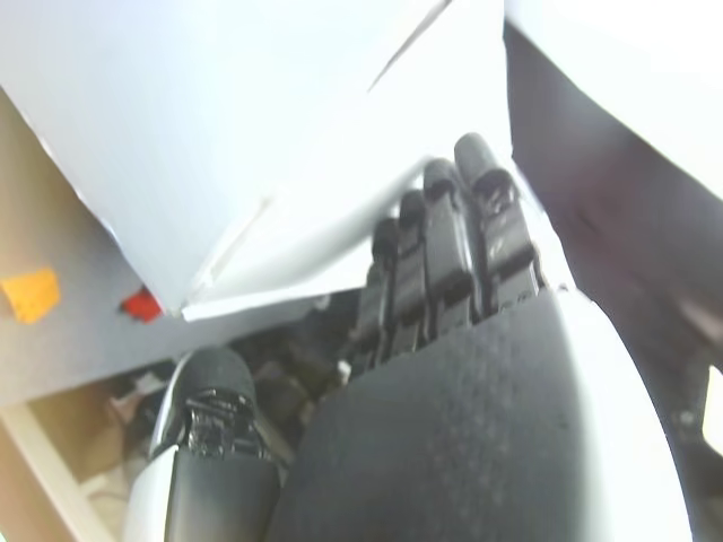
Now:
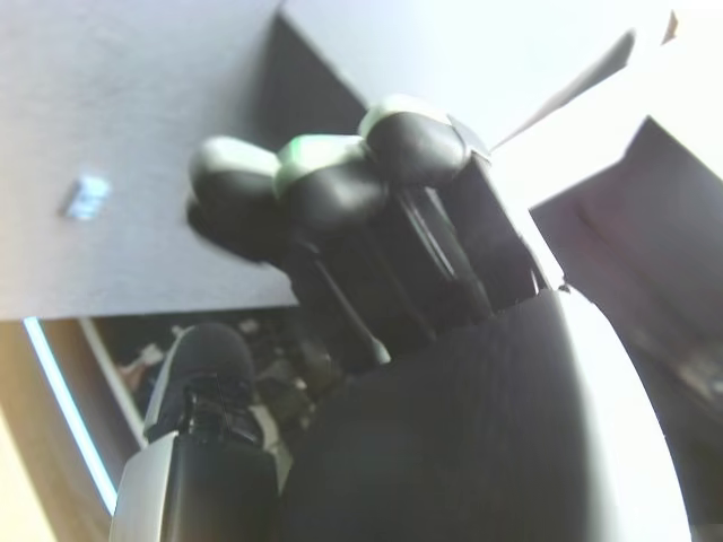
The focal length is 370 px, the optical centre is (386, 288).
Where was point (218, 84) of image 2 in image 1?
out of view
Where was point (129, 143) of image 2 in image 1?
out of view
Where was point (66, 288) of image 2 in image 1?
out of view
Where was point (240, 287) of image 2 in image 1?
[134, 346]
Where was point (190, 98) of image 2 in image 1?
out of view
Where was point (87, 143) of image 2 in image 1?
out of view
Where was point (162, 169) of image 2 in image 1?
out of view
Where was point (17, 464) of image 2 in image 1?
out of view
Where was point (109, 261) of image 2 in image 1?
out of view
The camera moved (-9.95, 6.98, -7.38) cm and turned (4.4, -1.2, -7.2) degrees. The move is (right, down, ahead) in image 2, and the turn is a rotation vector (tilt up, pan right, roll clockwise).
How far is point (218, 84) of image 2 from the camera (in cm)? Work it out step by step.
In image 1: out of view, so can't triangulate
Depth by eye ≈ 26.3 cm
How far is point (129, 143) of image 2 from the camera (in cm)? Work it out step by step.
In image 1: out of view, so can't triangulate
Depth by eye ≈ 25.9 cm
